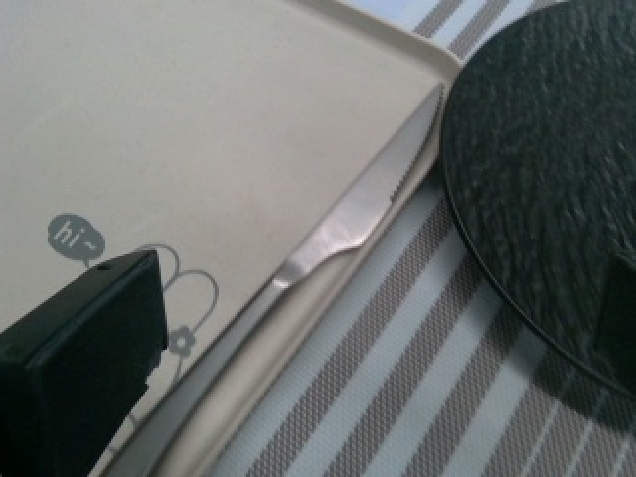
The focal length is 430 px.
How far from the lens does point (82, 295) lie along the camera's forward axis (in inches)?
2.84

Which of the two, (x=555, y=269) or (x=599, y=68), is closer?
(x=555, y=269)

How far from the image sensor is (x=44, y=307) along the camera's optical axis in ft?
0.226

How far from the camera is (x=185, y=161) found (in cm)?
21.4

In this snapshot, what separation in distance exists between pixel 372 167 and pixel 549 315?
9.7 cm

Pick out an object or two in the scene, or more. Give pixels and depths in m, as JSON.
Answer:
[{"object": "plate", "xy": [601, 150], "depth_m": 0.190}, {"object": "knife", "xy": [354, 211], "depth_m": 0.193}]

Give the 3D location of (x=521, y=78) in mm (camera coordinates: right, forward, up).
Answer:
(98, 203, 77)

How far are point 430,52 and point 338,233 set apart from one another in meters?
0.112

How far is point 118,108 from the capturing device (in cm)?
23.1

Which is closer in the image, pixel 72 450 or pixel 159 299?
pixel 72 450

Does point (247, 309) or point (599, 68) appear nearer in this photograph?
point (247, 309)

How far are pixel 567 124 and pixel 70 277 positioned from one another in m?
0.235

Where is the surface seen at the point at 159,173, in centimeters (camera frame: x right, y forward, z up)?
(-7.6, 21.2, 3.1)

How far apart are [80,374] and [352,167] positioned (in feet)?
0.526

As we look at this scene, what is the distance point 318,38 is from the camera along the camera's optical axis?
24.3 centimetres

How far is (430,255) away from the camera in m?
0.188

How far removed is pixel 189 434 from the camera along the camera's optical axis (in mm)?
162

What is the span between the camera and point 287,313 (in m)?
0.179
